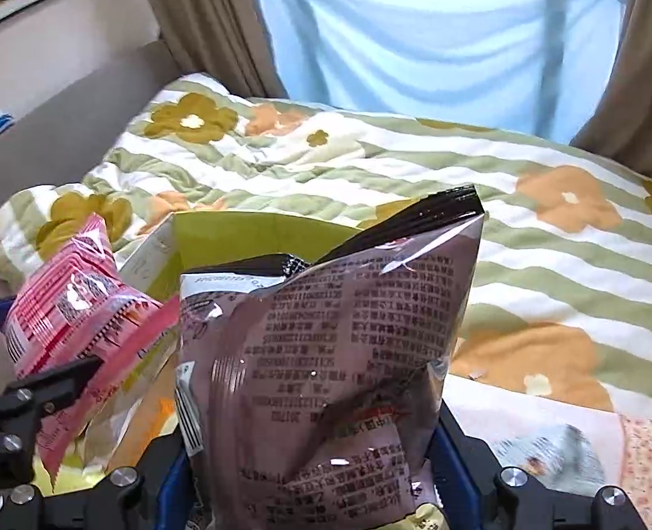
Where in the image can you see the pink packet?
(73, 301)

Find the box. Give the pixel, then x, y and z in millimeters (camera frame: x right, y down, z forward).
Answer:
(242, 235), at (-80, -29, 349)

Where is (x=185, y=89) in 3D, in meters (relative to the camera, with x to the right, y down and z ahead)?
(-0.489, -0.639, 1.150)

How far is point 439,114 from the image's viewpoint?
4.118 feet

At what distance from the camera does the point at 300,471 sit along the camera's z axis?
7.5 centimetres

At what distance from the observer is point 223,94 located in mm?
1193

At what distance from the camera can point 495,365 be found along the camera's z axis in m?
0.51

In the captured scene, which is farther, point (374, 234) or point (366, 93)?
point (366, 93)

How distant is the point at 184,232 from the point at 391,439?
337mm

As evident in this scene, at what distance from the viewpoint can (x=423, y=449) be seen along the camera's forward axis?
8.7 cm

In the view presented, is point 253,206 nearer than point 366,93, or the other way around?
point 253,206

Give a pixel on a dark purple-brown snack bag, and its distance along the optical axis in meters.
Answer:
[327, 379], 0.079 meters

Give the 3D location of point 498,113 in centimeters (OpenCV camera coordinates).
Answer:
(62.1, -56.2, 116.1)

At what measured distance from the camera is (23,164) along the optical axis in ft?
2.65

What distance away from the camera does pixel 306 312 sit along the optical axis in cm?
8.7

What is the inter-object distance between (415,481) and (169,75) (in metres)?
1.58

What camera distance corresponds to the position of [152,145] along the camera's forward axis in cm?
98.1

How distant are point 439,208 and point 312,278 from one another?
0.04 metres

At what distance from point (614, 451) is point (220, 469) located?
35.7 cm

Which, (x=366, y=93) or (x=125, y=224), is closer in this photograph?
(x=125, y=224)
